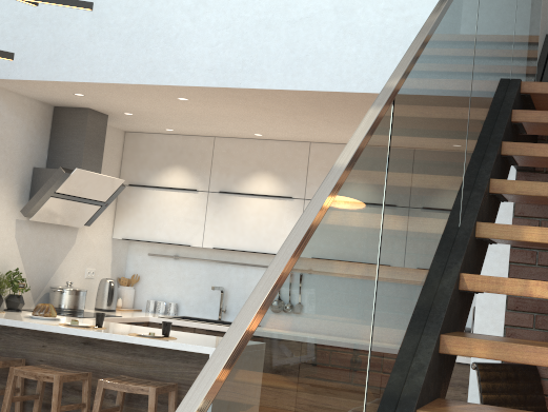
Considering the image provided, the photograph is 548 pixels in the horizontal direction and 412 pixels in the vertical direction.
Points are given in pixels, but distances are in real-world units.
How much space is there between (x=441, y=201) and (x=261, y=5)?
325 cm

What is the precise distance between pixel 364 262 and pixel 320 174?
5.71 meters

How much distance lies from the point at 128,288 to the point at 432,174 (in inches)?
238

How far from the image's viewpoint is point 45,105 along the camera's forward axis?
709 centimetres

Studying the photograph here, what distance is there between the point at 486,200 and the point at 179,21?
3108mm

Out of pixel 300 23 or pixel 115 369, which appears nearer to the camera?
pixel 300 23

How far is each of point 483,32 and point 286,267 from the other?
202 centimetres

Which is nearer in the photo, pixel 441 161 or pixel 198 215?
pixel 441 161

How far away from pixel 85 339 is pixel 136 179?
2359 millimetres

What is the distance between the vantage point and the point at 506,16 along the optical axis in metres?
3.75

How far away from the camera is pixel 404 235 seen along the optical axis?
7.32 feet

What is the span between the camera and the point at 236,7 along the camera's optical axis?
5.68 m

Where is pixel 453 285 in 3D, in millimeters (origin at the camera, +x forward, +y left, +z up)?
(2711, -523, -229)

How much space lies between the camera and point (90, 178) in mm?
7075

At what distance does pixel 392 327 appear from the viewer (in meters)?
2.18

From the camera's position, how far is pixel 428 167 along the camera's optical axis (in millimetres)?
2448

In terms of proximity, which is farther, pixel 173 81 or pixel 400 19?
pixel 173 81

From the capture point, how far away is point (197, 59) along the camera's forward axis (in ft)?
18.8

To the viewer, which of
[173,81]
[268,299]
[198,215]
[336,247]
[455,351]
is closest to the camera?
[268,299]

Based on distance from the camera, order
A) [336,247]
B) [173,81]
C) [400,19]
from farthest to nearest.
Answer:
1. [173,81]
2. [400,19]
3. [336,247]

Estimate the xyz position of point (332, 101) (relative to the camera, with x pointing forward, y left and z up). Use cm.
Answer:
(574, -36, 64)

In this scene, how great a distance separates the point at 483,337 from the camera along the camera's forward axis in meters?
2.60

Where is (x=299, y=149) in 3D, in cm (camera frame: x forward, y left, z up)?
(767, -21, 47)
